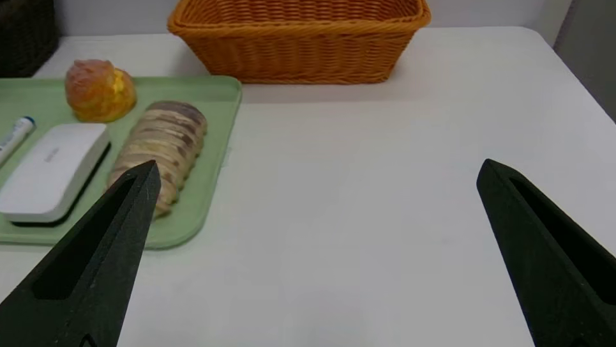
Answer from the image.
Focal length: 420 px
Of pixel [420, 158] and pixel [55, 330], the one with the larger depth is pixel [420, 158].
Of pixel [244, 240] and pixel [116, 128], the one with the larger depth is pixel [116, 128].
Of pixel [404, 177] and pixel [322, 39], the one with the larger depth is pixel [322, 39].
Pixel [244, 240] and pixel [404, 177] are 6.2 inches apart.
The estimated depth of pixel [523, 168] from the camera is 15.3 inches.
